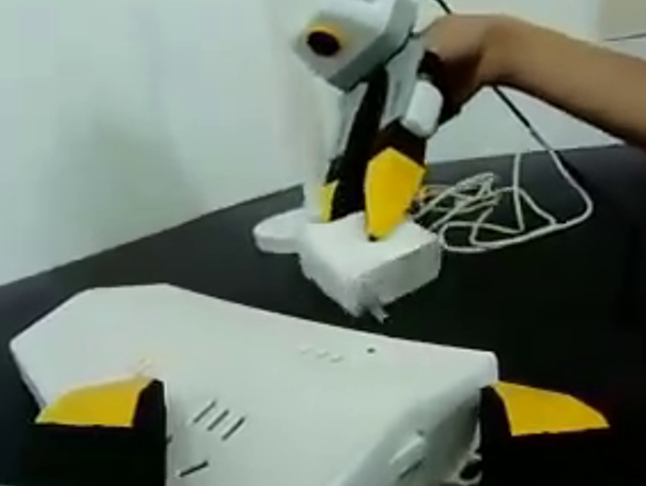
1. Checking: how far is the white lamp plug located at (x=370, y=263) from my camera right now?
The camera is 9.9 in from the white lamp plug located at (x=370, y=263).
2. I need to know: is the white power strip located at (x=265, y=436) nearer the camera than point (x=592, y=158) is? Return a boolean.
True
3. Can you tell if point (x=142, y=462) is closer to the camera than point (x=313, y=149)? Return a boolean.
True
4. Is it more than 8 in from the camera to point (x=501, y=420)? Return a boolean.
False
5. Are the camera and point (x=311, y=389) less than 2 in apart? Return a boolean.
False
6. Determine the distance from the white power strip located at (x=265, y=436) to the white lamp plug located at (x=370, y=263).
roughly 6.0 in
